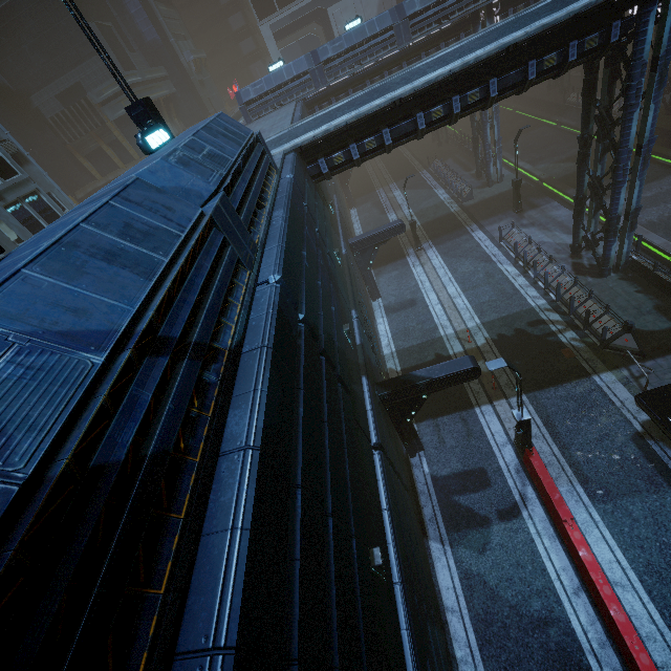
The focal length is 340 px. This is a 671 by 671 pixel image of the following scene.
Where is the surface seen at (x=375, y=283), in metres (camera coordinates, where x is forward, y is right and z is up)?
(23.41, 2.82, 3.62)

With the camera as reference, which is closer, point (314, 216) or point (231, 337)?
point (231, 337)

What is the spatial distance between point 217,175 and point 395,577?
8896mm

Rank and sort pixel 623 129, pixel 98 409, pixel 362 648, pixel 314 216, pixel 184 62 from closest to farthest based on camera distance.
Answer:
pixel 98 409
pixel 362 648
pixel 314 216
pixel 623 129
pixel 184 62

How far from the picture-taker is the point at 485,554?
38.3ft

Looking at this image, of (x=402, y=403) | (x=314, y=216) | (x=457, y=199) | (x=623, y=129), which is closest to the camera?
(x=314, y=216)

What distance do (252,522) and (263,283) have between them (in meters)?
3.95

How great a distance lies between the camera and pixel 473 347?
18000 millimetres

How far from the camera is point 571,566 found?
35.0ft

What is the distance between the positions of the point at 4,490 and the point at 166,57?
48.1 metres

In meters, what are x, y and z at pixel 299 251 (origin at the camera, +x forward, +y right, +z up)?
(7.83, -0.84, 1.97)

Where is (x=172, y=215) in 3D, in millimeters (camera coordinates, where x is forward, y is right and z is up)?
(4516, -2194, 1616)

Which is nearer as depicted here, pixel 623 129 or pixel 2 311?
pixel 2 311

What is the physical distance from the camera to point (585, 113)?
1517cm

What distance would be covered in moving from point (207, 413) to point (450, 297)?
2026 centimetres

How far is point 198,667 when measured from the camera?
2199 mm

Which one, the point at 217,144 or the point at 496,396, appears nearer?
the point at 217,144

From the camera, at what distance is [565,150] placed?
30953 mm

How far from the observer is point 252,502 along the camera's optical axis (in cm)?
299

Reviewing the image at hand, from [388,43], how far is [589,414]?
986 inches

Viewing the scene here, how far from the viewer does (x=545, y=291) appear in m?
18.8

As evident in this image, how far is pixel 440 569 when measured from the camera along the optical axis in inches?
467

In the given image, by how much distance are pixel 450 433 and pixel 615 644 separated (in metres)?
7.63
